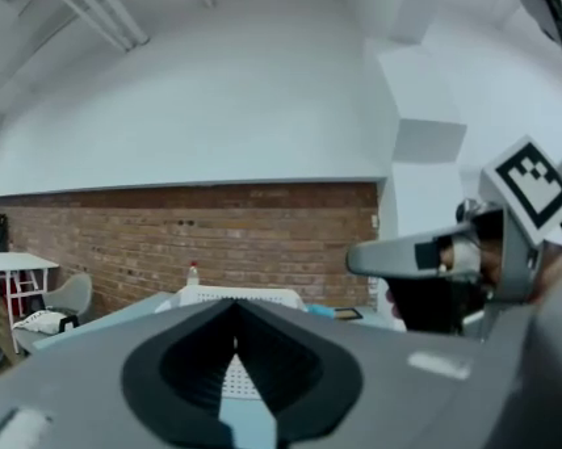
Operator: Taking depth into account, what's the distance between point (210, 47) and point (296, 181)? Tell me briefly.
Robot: About 115.2 centimeters apart.
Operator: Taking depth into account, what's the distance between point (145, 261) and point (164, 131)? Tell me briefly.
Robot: About 85.6 centimeters apart.
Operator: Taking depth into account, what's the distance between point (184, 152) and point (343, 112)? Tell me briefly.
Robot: About 91.5 centimeters apart.
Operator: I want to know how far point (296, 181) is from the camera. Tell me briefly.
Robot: The depth is 101.7 centimeters.
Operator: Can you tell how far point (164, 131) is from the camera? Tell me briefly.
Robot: 97.8 centimeters or so.
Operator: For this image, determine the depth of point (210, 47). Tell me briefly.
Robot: It's about 101.1 centimeters away.
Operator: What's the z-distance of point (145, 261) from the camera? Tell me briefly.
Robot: I'd estimate 107.2 centimeters.
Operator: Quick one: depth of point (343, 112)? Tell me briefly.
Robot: Around 98.6 centimeters.
